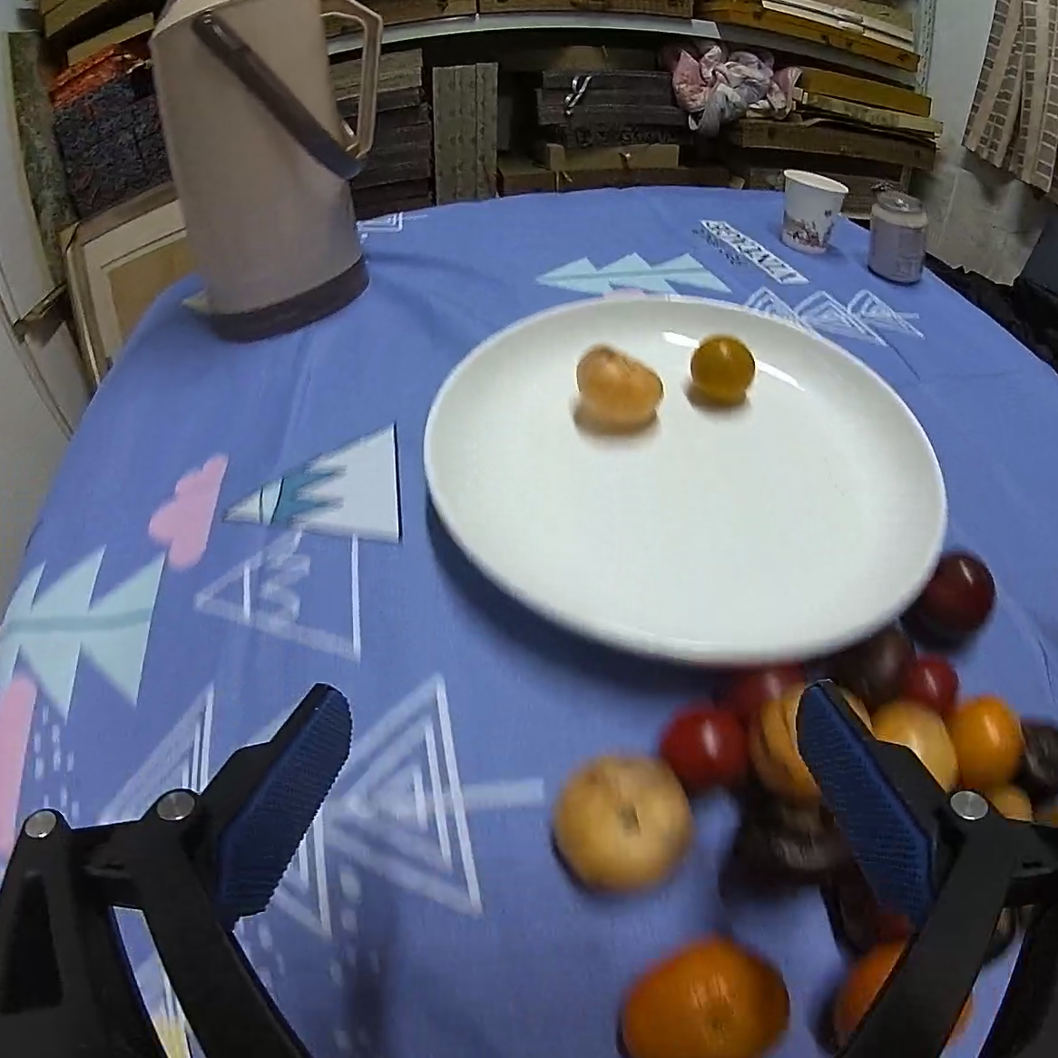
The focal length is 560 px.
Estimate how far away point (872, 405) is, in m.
0.29
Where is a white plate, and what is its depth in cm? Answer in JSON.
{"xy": [664, 567], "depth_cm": 23.7}
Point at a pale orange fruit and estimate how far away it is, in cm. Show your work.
Position in the image: (619, 387)
Opposite edges: (576, 377), (656, 408)
Size in pixels = sqrt((656 - 576)^2 + (408 - 377)^2) = 86 px
True size ≈ 4.4 cm
Distance from the camera = focal length * true size / size in pixels = 560 * 4.4 / 86 = 28.7 cm
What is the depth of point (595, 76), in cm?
105.2
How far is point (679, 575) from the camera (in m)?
0.23
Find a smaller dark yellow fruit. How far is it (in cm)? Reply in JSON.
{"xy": [723, 369], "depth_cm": 29.0}
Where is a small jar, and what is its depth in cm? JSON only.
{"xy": [897, 236], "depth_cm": 44.7}
